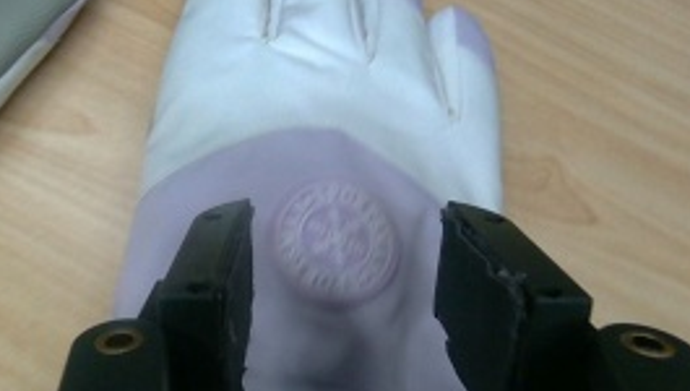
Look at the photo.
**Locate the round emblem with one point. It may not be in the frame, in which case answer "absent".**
[337, 238]

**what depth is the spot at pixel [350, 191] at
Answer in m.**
0.127

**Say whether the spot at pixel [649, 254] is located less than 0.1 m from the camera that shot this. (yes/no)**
no

